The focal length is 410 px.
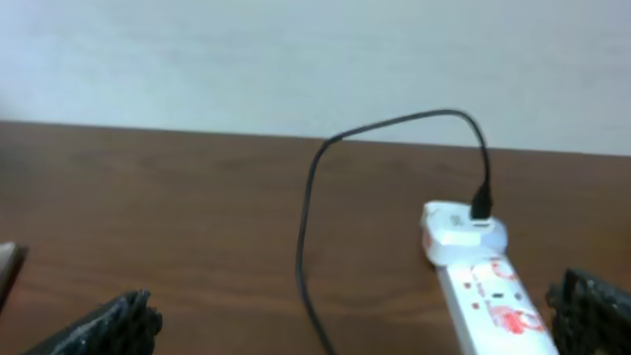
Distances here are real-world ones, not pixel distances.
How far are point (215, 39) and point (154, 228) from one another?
285mm

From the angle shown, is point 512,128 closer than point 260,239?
No

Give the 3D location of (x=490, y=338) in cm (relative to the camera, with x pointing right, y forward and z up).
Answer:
(12.6, 28.6, -11.5)

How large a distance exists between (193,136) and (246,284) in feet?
1.07

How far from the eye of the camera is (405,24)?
1.798ft

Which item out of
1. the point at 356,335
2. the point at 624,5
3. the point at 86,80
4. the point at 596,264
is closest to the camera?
the point at 356,335

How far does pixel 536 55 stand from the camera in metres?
0.56

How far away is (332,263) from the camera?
15.26 inches

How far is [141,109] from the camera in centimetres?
62.6

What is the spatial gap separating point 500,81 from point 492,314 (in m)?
0.39

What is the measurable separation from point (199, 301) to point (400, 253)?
0.632ft

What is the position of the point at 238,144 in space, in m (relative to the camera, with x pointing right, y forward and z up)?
(-0.113, 0.604, 0.049)

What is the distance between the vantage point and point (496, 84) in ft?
1.91

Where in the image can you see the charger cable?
(303, 240)

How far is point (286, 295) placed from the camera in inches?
13.76

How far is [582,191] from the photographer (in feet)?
1.71

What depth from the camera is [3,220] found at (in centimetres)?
42.7

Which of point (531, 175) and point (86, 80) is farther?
point (86, 80)
